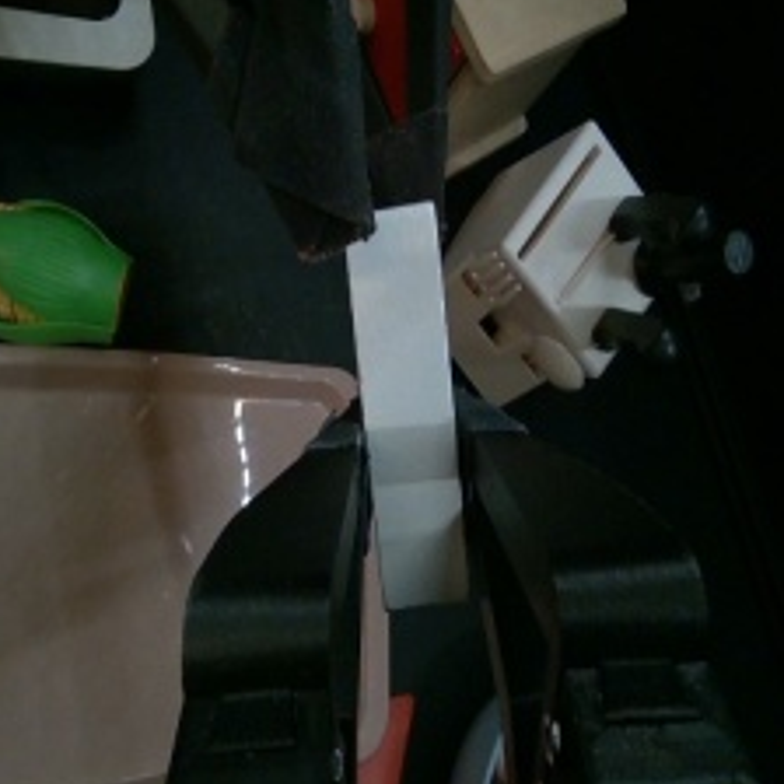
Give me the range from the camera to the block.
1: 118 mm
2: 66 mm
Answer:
1
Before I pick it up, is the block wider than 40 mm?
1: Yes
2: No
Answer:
2
